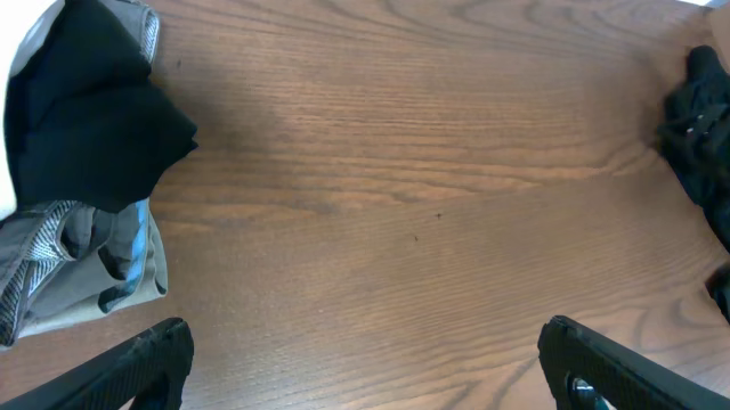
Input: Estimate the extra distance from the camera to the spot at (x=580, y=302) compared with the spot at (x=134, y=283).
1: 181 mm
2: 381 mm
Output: 1
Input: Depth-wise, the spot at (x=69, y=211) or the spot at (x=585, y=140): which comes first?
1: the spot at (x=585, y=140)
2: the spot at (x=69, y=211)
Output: 2
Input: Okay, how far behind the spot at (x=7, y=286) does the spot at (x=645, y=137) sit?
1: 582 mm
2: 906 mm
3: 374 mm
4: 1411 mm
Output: 3
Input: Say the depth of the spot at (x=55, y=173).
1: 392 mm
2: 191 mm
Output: 2
